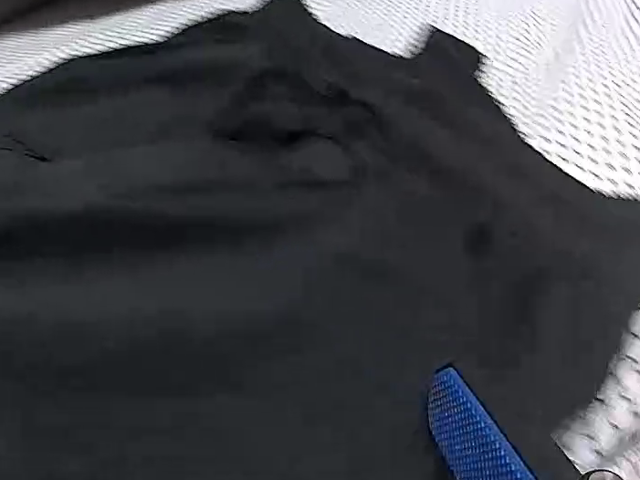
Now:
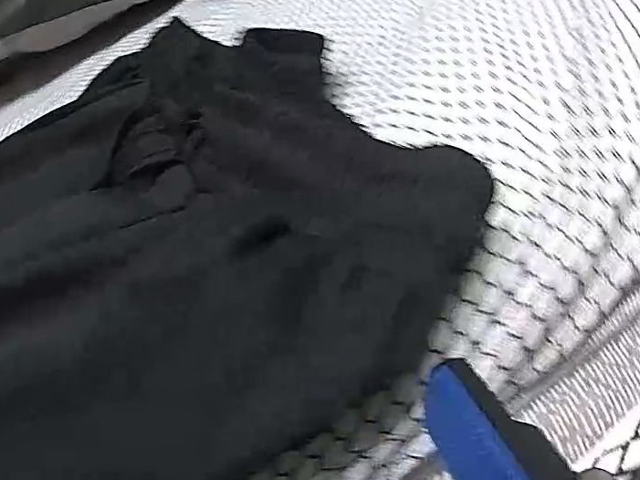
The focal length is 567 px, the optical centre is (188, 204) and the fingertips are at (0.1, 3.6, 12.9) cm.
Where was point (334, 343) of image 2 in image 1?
[536, 363]
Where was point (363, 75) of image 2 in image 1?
[508, 107]
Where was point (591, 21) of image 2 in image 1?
out of view
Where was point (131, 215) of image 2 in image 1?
[267, 178]
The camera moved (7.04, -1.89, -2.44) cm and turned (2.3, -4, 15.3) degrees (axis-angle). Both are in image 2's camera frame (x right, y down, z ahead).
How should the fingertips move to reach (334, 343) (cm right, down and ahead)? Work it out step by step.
Match in image 1: (536, 363)
Lens distortion: too large to triangulate
Depth ≈ 13.7 cm
Right of the camera ≈ 3.7 cm
Down from the camera ≈ 3.5 cm
Offset = (right, down, depth) − fingertips = (3.7, 3.5, 13.7) − (0.1, 3.6, 12.9) = (3.6, -0.1, 0.8) cm
Would closing now pinch that exact spot? maybe
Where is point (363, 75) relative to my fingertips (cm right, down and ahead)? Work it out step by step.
Match in image 1: (508, 107)
Lens distortion: too large to triangulate
Depth ≈ 26.9 cm
Right of the camera ≈ 8.8 cm
Down from the camera ≈ -6.4 cm
Offset = (right, down, depth) − fingertips = (8.8, -6.4, 26.9) − (0.1, 3.6, 12.9) = (8.7, -10.0, 14.0) cm
Would closing now pinch that exact spot? no
